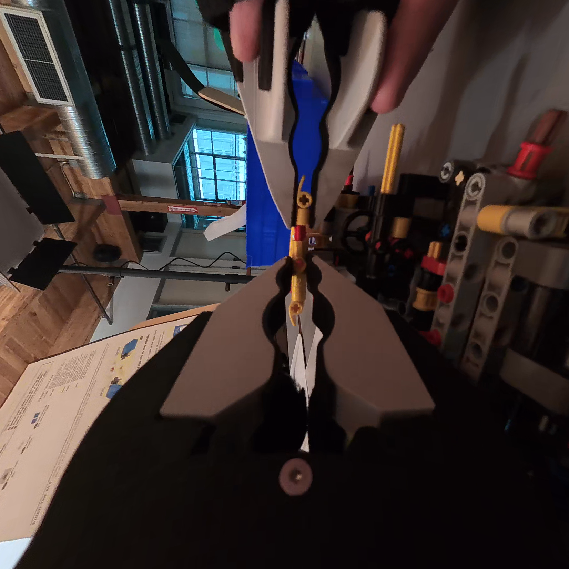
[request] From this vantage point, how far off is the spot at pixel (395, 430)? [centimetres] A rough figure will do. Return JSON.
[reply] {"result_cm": 6}
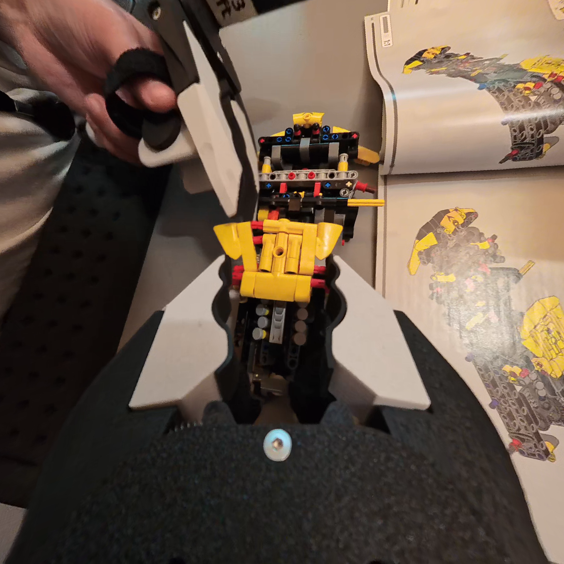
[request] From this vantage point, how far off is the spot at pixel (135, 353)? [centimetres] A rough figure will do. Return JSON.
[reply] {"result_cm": 7}
